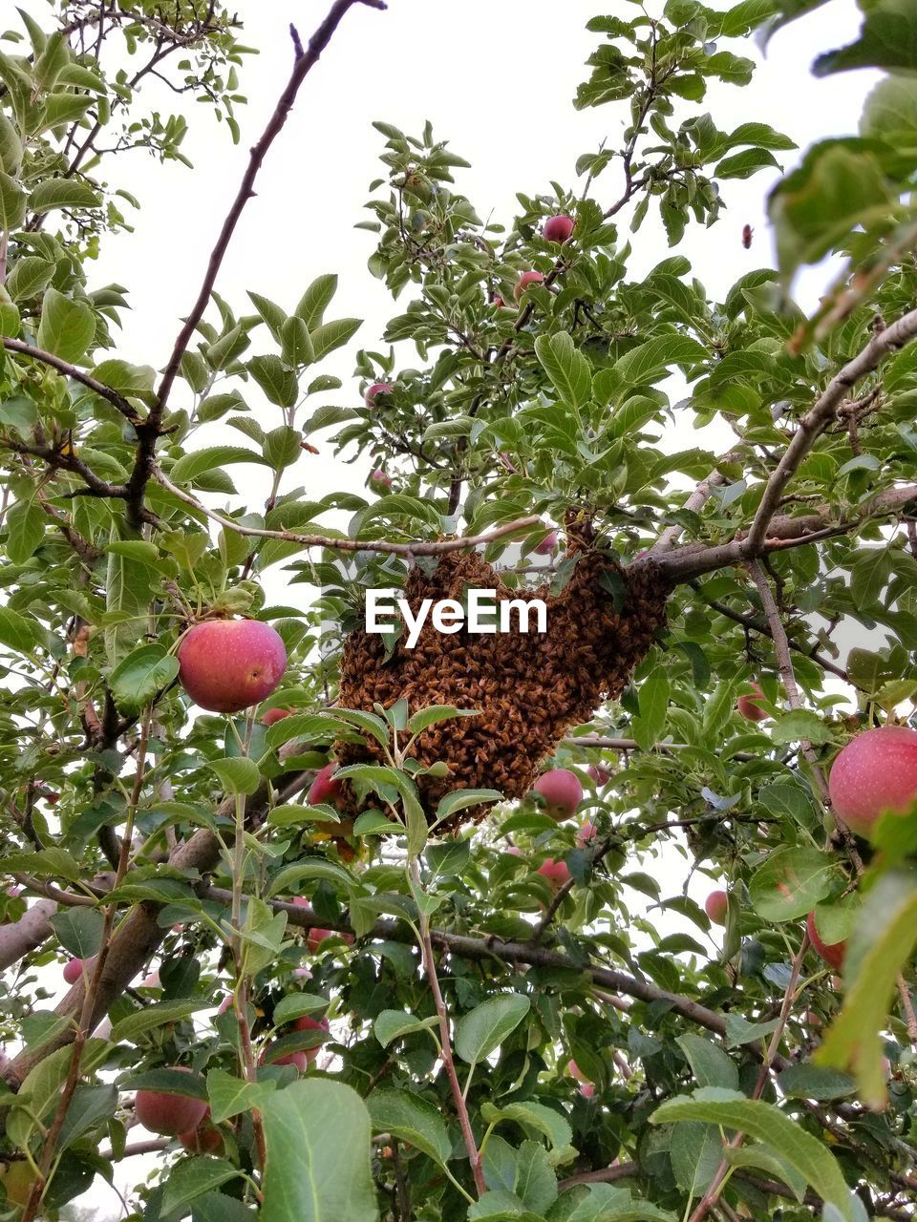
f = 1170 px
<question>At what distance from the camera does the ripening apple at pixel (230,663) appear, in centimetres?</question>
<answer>79.7 cm.</answer>
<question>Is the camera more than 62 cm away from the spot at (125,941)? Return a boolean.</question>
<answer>True</answer>
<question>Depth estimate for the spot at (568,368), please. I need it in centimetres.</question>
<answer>87.0 cm.</answer>
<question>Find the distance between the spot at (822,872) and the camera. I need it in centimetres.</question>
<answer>66.7 cm.</answer>
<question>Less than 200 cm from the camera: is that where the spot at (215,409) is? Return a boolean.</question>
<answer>True</answer>
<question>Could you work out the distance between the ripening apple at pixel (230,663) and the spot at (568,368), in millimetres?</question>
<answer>330 mm.</answer>
